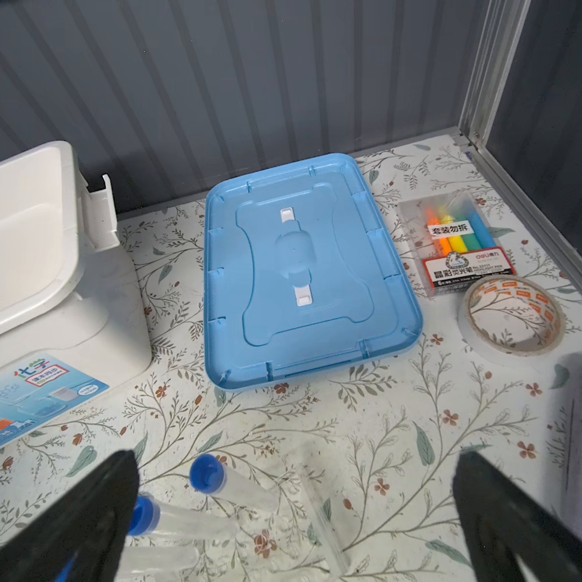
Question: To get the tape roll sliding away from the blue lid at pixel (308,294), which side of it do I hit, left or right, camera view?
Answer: left

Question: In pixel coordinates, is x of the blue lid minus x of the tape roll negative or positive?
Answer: negative

